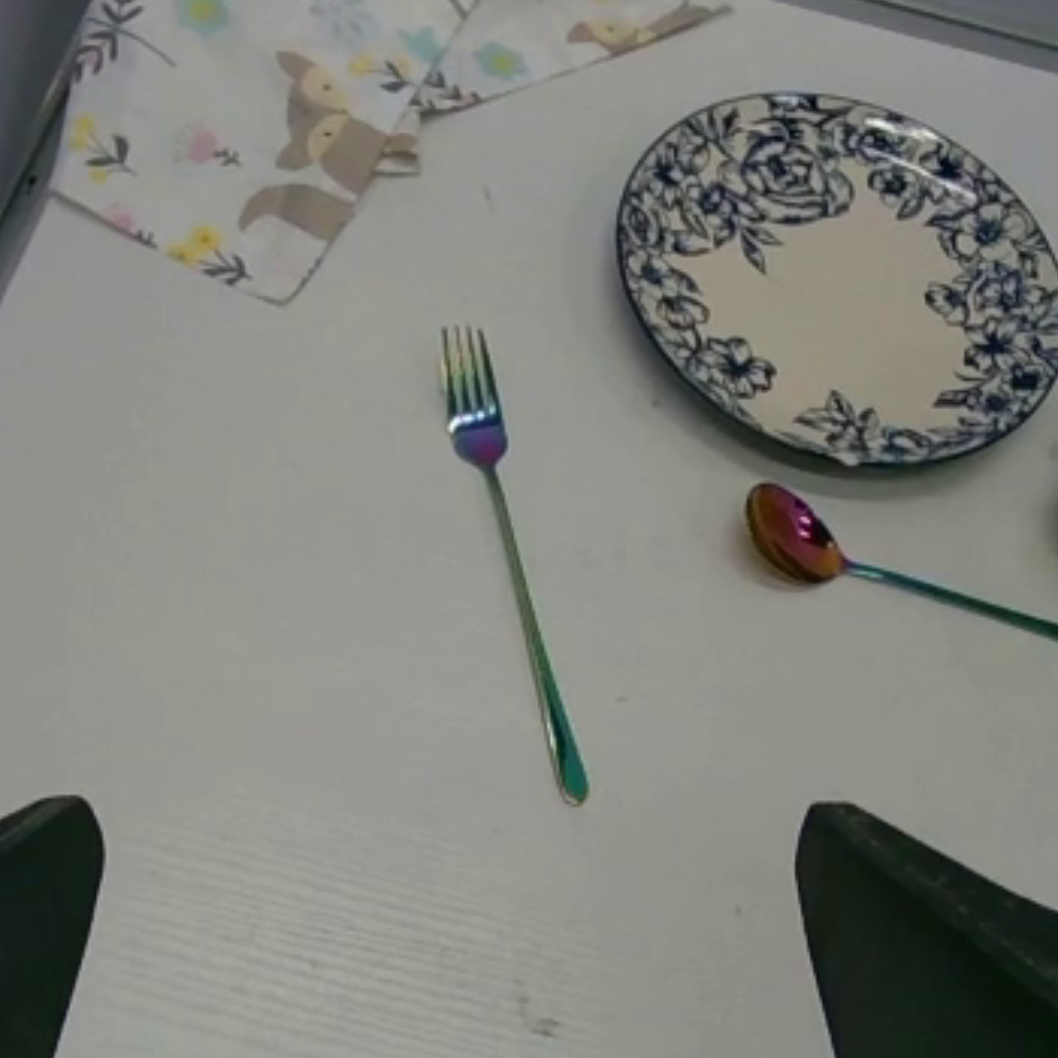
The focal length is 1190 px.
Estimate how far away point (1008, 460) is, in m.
0.536
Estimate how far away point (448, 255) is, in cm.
54.4
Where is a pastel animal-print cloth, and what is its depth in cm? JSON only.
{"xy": [252, 77], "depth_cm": 56.1}
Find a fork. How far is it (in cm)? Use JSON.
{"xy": [476, 418], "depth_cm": 50.9}
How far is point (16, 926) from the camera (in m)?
0.124
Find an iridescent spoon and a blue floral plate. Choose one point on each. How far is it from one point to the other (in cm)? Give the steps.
Iridescent spoon: pixel (796, 545), depth ≈ 48.3 cm
Blue floral plate: pixel (829, 267), depth ≈ 56.0 cm
Gap across the image ≈ 14.7 cm
Depth gap = 56.0 - 48.3 = 7.7 cm
Straight-line distance = sqrt(gap across the image^2 + depth gap^2) = sqrt(14.7^2 + 7.7^2) = 16.6 cm
